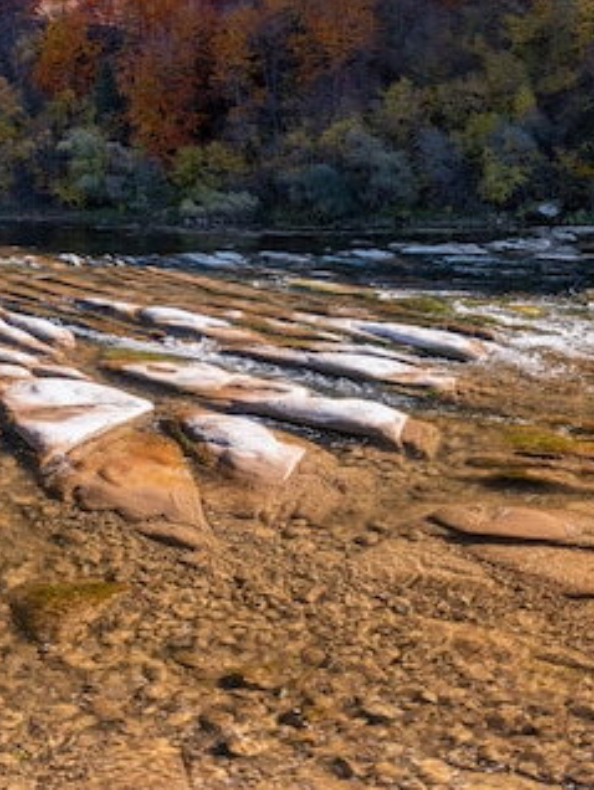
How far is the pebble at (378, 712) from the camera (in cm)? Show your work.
Edge pixels: (359, 702), (401, 719)
True span ~ 25.1 cm
Span in the image = sqrt((401 - 359)**2 + (719 - 702)**2) = 45 px
Focal length ~ 770 px
Depth = focal length * true span / span in the image = 770 * 25.1 / 45 = 429.5 cm
